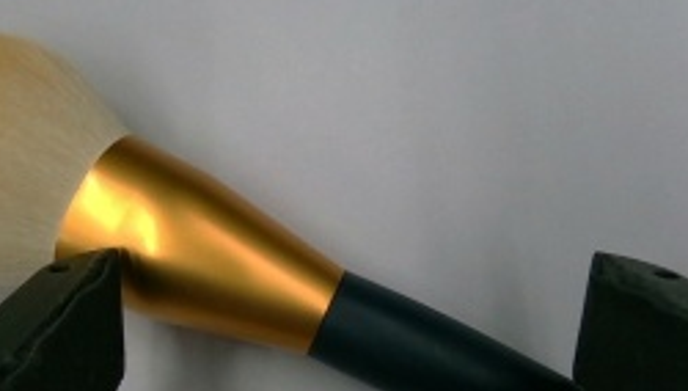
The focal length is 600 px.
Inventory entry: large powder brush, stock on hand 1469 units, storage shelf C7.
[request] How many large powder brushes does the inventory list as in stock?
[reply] 1469 units
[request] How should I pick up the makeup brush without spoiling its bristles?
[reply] Grip it gently by the handle and avoid squeezing or bending the bristles.
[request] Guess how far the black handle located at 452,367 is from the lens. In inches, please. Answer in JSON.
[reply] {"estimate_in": 4.0}
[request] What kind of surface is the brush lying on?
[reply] A plain, light grey surface.
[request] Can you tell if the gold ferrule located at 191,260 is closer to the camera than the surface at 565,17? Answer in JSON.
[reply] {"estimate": true}
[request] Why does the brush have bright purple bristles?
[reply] They aren't purple; they're pale cream.
